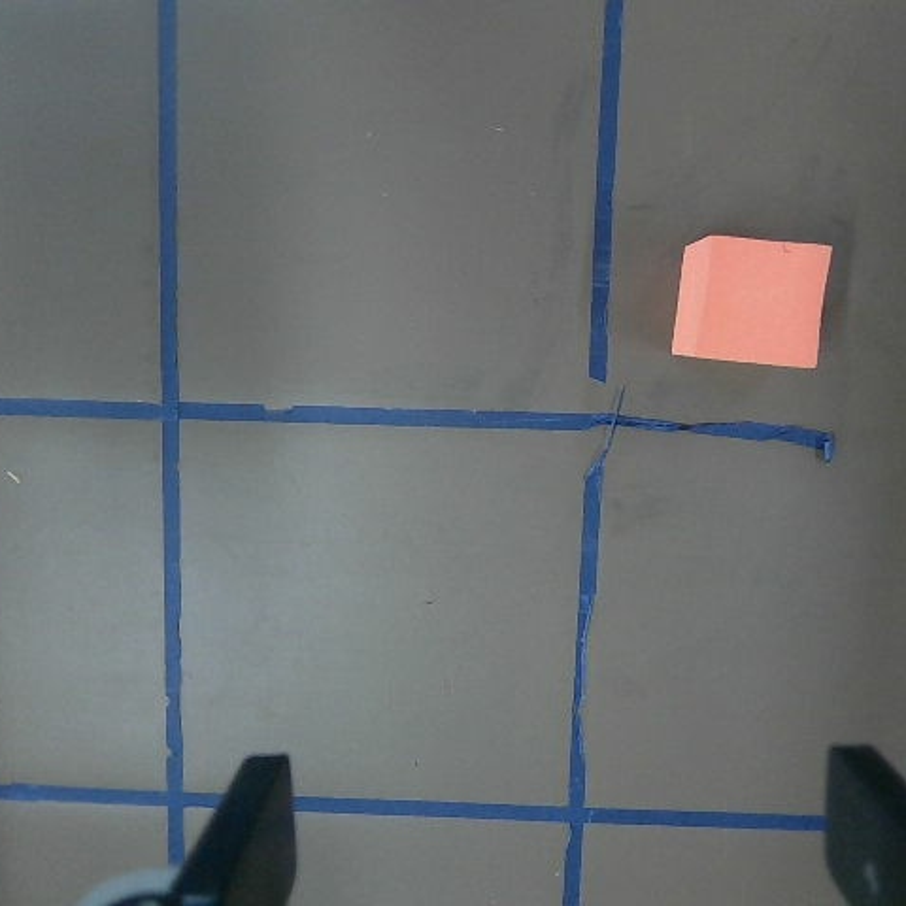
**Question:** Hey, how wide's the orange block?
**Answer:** 0.074 meters

